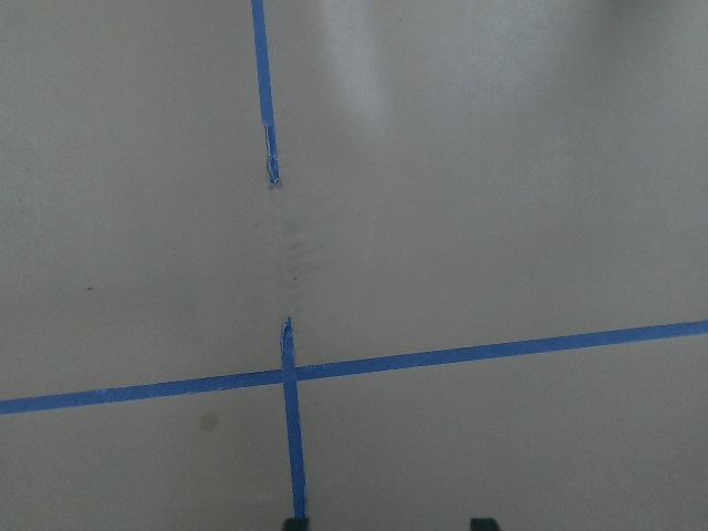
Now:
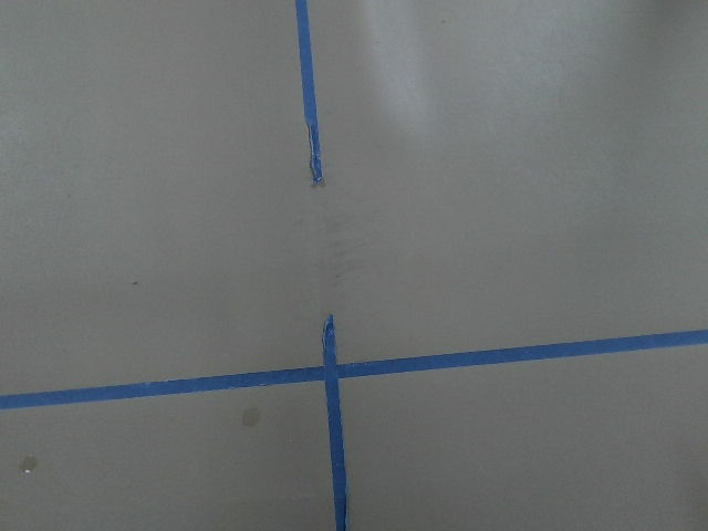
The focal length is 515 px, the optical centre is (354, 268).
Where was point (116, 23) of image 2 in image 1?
[67, 22]
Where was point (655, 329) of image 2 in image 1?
[607, 326]
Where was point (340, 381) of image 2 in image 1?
[298, 383]
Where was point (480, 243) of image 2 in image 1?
[437, 244]
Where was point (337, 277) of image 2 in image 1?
[295, 279]
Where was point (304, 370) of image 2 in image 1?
[262, 373]
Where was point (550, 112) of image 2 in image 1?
[506, 111]
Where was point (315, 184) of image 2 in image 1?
[272, 185]
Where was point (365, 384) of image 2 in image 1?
[323, 386]
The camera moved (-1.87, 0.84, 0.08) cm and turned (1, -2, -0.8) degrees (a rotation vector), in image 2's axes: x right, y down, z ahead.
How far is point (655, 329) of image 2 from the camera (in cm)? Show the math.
In image 1: (607, 326)
Lens distortion: small
Without the rotation = (607, 326) rotated by (-1, 2, 0.8) degrees = (629, 340)
Disparity in x = 629 - 655 = -26 px
Pixels from centre = 629 - 354 = 275 px
Depth = (focal length * move right - pixels from centre * move ahead) / disparity = (515 * (-1.87) - 275 * 0.08) / (-26) = (-963.05 - 22) / (-26) = -985.05 / (-26) = 37.9 cm
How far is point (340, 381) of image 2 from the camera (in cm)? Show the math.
In image 1: (298, 383)
Lens distortion: small
Without the rotation = (298, 383) rotated by (-1, 2, 0.8) degrees = (314, 391)
Disparity in x = 314 - 340 = -26 px
Pixels from centre = 314 - 354 = -40 px
Depth = (focal length * move right - pixels from centre * move ahead) / disparity = (515 * (-1.87) - (-40) * 0.08) / (-26) = (-963.05 - (-3.2)) / (-26) = -959.85 / (-26) = 36.9 cm
